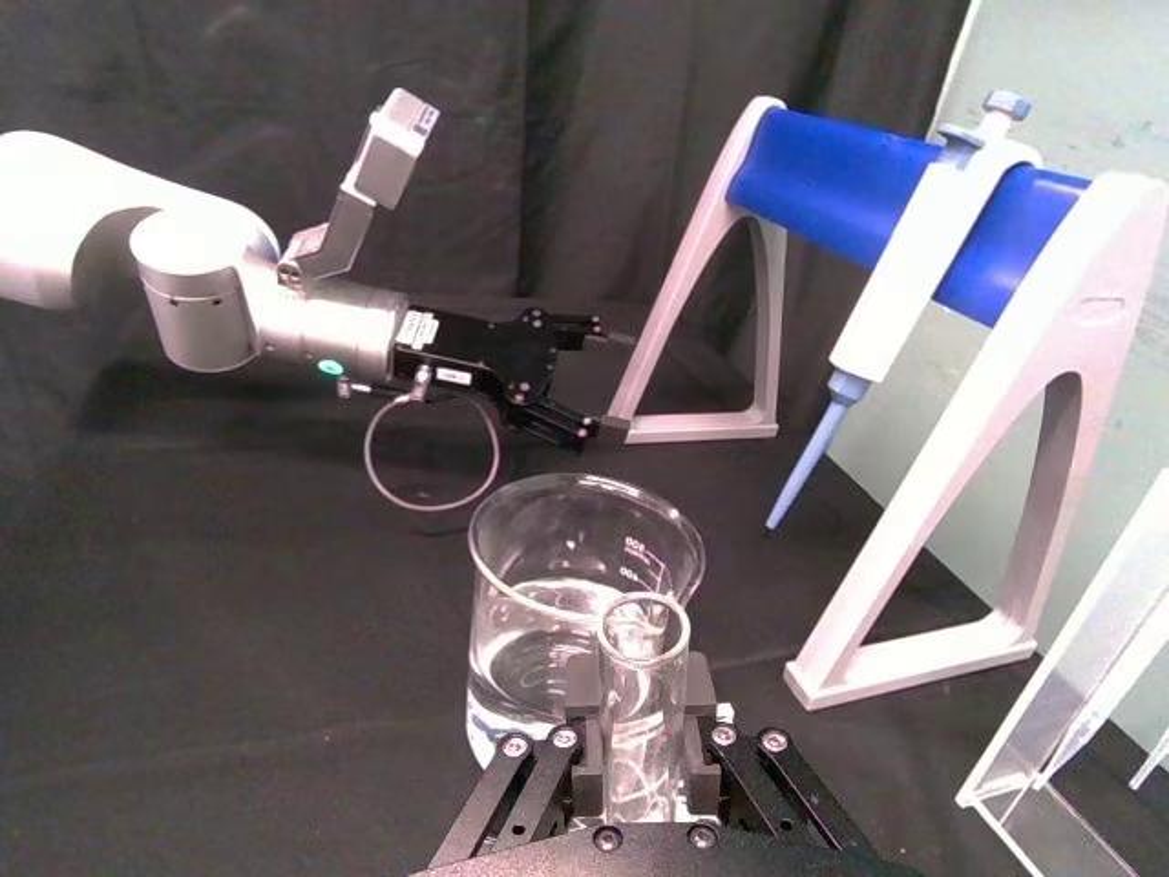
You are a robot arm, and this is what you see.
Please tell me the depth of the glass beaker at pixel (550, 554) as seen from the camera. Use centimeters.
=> Around 33.9 cm
